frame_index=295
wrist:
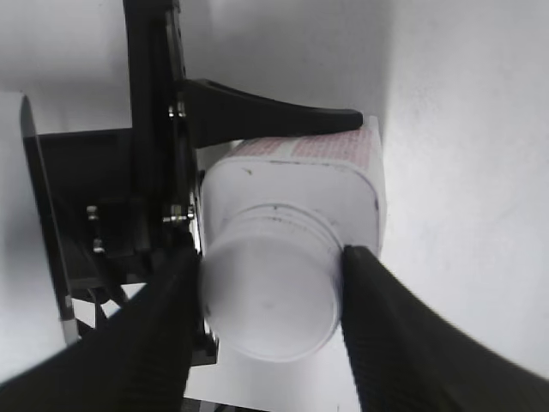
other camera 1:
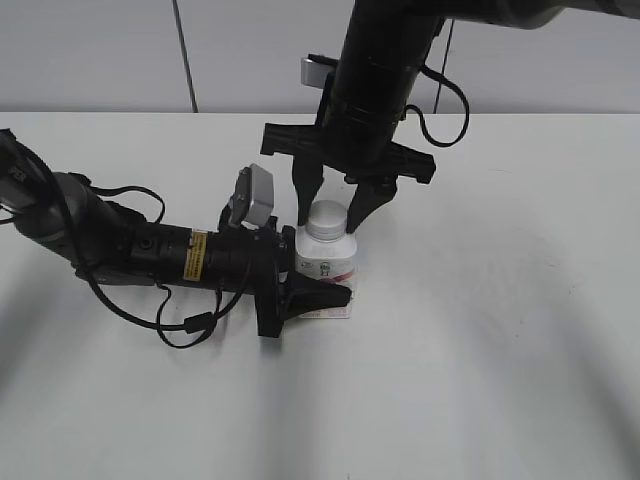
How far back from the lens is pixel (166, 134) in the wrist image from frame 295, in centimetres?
15.9 centimetres

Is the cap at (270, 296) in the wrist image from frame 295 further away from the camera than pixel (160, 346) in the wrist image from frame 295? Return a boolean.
true

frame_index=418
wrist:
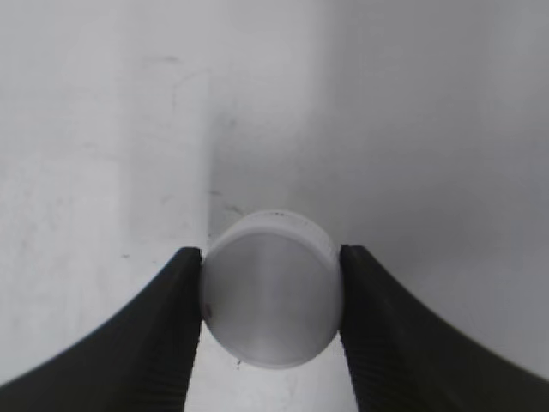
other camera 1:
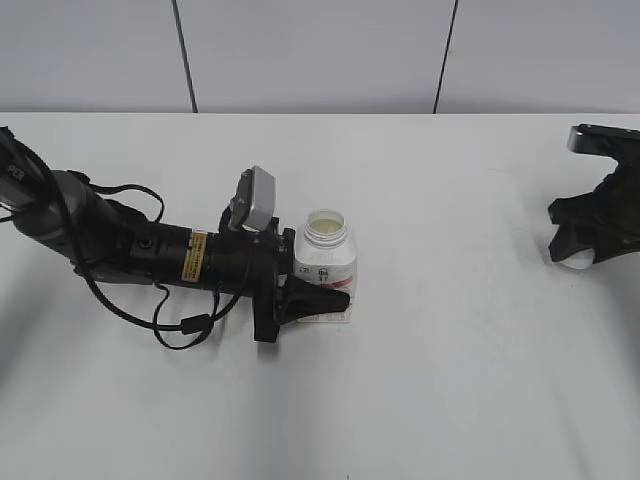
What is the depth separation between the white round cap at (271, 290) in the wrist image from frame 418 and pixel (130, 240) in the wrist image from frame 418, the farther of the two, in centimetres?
2.6 centimetres

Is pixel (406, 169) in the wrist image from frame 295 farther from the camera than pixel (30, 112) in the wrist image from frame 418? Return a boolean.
true

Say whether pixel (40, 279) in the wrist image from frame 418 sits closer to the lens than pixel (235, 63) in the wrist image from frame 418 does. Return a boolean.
false

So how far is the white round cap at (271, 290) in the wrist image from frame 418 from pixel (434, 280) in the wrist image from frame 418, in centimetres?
4.9 centimetres

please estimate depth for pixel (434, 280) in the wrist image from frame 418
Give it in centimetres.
12.1 centimetres

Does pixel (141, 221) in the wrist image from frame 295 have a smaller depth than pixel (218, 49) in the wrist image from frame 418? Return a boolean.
false

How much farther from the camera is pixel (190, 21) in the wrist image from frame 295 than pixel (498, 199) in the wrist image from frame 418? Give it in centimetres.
8.3 centimetres

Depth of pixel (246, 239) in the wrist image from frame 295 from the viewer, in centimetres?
10.6 centimetres

